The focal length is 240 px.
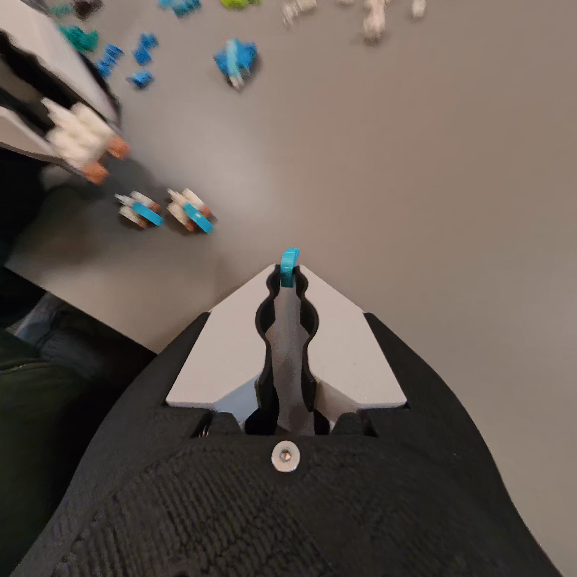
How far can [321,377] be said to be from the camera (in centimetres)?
7.1

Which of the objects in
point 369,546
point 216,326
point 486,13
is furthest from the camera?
point 486,13

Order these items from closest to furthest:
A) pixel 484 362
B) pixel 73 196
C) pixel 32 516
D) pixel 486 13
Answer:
1. pixel 484 362
2. pixel 32 516
3. pixel 486 13
4. pixel 73 196

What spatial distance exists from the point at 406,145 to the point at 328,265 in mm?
107

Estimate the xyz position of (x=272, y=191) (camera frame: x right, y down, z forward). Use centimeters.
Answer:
(-1.3, -7.8, 19.4)

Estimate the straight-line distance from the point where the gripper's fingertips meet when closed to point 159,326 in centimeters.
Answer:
11.1

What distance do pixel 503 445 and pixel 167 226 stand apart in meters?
0.265

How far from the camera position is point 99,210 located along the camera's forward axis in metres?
0.233

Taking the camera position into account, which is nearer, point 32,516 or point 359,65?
point 32,516

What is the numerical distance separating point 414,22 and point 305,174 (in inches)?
6.45

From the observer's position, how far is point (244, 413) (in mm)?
72

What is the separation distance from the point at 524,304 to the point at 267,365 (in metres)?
0.151

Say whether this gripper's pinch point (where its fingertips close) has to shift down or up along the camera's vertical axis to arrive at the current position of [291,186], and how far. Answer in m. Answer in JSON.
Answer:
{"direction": "up", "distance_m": 0.067}

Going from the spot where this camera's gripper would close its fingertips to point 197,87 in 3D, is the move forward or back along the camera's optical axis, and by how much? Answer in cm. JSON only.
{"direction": "forward", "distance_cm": 9.5}

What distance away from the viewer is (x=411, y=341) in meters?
0.143

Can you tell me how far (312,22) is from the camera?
0.233m

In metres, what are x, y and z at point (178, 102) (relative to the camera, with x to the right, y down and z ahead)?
(-0.113, -0.191, 0.248)

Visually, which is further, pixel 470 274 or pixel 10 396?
pixel 10 396

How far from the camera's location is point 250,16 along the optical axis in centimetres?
25.7

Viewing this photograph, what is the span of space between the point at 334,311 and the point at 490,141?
17.3 cm

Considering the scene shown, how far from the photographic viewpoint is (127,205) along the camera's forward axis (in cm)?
21.5

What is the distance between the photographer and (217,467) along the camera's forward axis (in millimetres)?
49

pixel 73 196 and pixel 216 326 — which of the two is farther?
pixel 73 196

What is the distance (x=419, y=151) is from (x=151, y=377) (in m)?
0.209

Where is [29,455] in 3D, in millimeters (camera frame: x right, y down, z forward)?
(-194, 125, 181)

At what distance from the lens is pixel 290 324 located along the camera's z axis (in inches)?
6.39

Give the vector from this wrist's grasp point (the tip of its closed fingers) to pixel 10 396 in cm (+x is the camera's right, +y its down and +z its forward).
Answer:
(-23.9, 10.7, 5.5)
